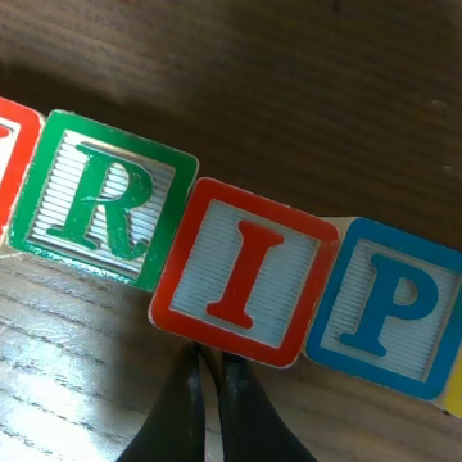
Could you tell me the width of the block at (253, 249)? Tell me briefly.
Around 29 millimetres, I'd say.
If I'm looking through this camera, how far away is the block at (253, 249)? Tell me briefly.
That's 79 millimetres.
